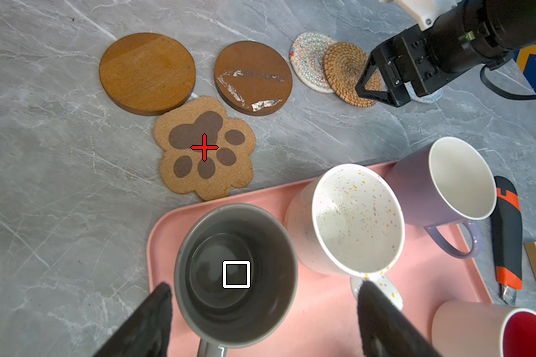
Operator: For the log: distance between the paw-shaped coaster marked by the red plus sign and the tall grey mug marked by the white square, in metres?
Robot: 0.136 m
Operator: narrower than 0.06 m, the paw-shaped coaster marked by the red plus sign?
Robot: no
